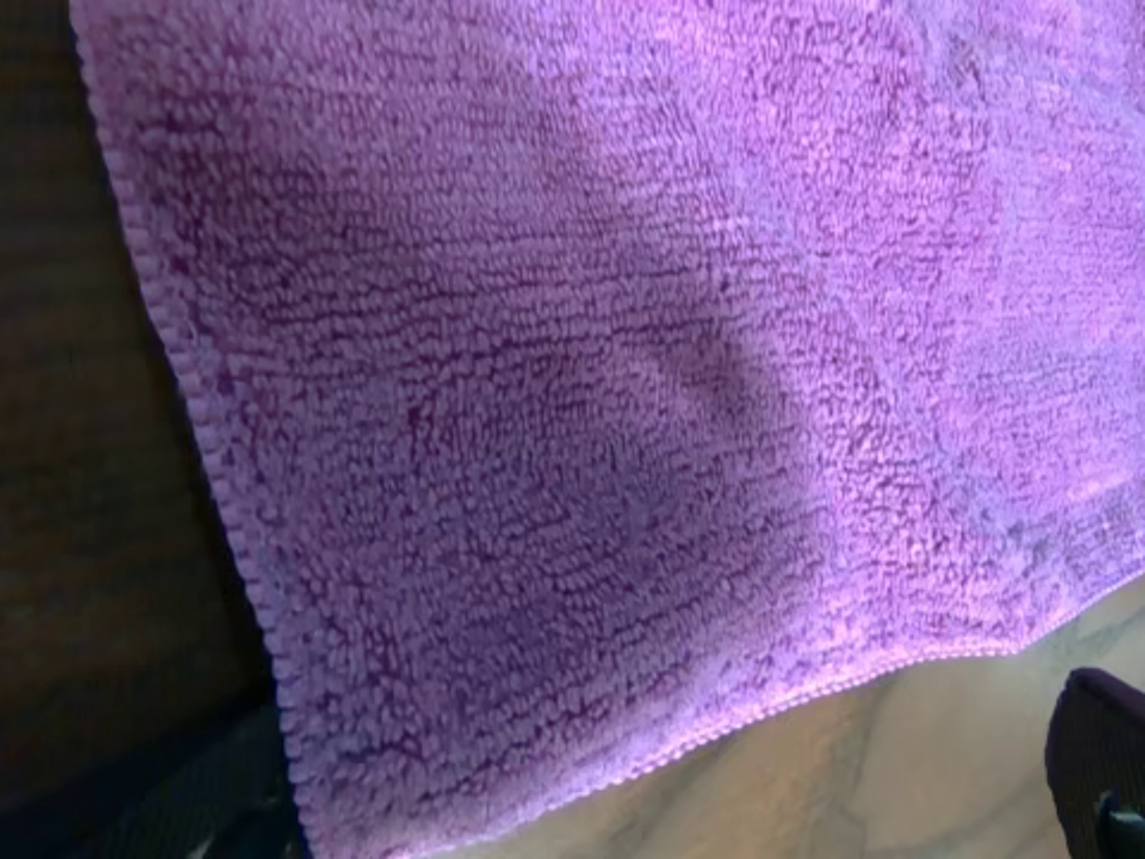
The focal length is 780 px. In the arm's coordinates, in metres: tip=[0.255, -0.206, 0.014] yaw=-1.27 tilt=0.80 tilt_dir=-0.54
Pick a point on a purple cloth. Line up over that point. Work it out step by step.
Purple cloth: at (676, 299)
Spot straight below the gripper: (617, 680)
Gap right in the image ~ 0.013 m
Gap up in the image ~ 0.055 m
Image right, in the arm's axes = (cos(yaw), sin(yaw)) = (cos(-1.27), sin(-1.27)) = (0.296, -0.955)
Image up, in the arm's axes = (-sin(yaw), cos(yaw)) = (0.955, 0.296)
Move = gap right * image right + gap up * image up = 0.013 * (0.296, -0.955) + 0.055 * (0.955, 0.296) = (0.056, 0.004) m
New position = tip + move = (0.255, -0.206) + (0.056, 0.004) = (0.311, -0.202) m
Length of the move = sqrt(0.056**2 + 0.004**2) = 0.056 m
Lined up before the move (within 0.02 m)? 0.056 >= 0.02, so no
